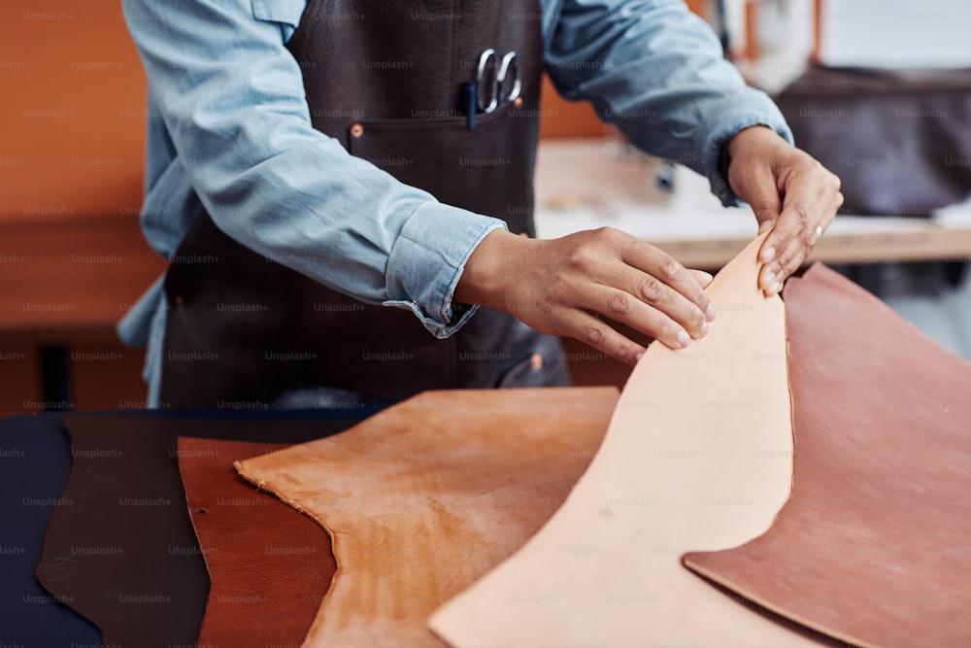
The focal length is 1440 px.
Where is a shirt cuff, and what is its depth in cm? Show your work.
Pixel: (435, 264)
Edges: (419, 320), (452, 207)
Size in pixels = sqrt((452 - 419)**2 + (320 - 207)**2) = 118 px
Physical size ~ 9.0 cm
Depth = focal length * physical size / size in pixels = 1440 * 9.0 / 118 = 109.8 cm
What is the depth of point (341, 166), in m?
1.140
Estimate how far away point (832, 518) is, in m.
1.066
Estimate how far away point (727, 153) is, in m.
1.414
